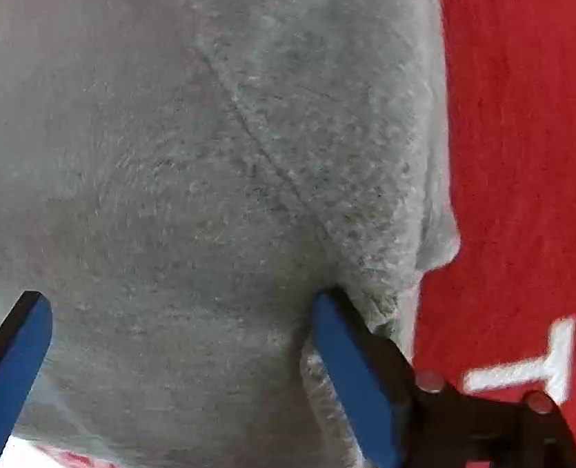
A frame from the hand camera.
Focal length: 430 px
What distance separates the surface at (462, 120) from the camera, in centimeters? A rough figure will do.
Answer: 13 centimeters
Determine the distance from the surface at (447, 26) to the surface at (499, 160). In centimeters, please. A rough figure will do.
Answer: 5 centimeters
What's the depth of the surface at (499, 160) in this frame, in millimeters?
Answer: 128 millimeters
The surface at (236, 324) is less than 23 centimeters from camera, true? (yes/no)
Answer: Yes
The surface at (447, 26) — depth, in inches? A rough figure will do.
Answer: 5 inches
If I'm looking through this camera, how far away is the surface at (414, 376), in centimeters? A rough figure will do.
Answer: 8 centimeters
